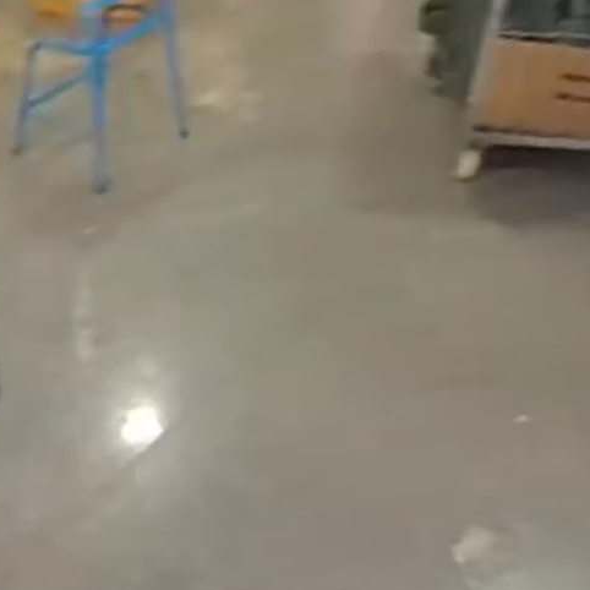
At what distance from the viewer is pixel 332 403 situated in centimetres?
196.7

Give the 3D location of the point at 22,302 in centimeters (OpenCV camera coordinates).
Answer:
(-72.9, 2.0, 249.1)

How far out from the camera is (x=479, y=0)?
9.038 feet

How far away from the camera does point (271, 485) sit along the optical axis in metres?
1.892

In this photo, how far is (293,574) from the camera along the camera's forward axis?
5.791ft

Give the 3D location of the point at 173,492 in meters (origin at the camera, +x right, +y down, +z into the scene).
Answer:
(-0.244, 0.400, 1.881)

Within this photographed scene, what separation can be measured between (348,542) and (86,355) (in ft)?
2.250

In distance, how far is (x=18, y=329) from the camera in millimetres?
2473

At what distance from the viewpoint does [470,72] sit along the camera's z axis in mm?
2871

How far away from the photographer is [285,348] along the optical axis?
1.994 meters

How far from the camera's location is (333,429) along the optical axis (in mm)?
1944

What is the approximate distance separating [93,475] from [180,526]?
0.204m

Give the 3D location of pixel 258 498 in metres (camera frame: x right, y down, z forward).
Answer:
(-0.072, 0.409, 1.886)

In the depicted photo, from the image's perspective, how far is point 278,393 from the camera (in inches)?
77.00
